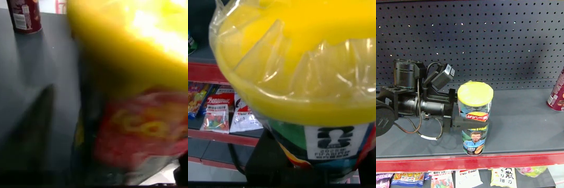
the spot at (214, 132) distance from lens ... 741 mm
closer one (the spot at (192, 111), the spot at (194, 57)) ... the spot at (194, 57)
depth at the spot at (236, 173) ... 1083 mm
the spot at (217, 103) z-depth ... 769 mm
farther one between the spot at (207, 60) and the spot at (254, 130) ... the spot at (254, 130)
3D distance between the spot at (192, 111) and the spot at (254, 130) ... 285 mm
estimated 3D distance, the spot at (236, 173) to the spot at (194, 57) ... 912 mm
